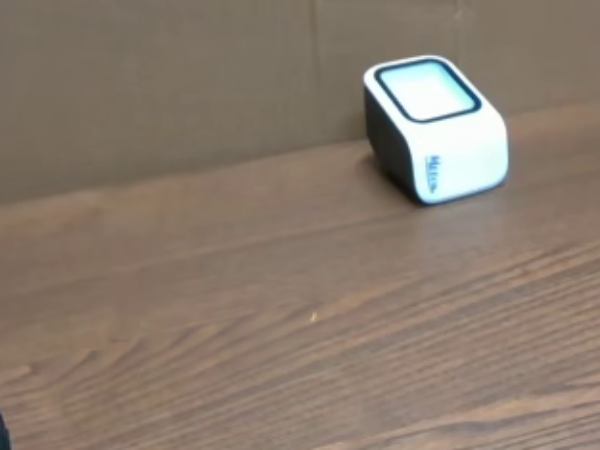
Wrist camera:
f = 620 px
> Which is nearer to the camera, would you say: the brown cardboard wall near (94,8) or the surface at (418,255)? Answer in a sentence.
When the brown cardboard wall near (94,8) and the surface at (418,255) are compared by distance to the camera, the closer is the surface at (418,255).
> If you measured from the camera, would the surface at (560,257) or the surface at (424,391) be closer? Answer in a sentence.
Comparing how far the surface at (560,257) and the surface at (424,391) are from the camera, the nearer is the surface at (424,391).
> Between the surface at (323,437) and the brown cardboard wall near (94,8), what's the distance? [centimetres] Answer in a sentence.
The surface at (323,437) and the brown cardboard wall near (94,8) are 43.3 centimetres apart.
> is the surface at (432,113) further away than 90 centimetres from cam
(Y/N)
N
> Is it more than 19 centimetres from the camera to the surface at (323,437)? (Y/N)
Y
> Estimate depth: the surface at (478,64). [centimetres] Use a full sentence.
The distance between the camera and the surface at (478,64) comes out to 64.8 centimetres.
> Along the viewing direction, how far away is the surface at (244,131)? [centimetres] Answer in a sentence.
Along the camera's viewing axis, the surface at (244,131) is 63.5 centimetres out.
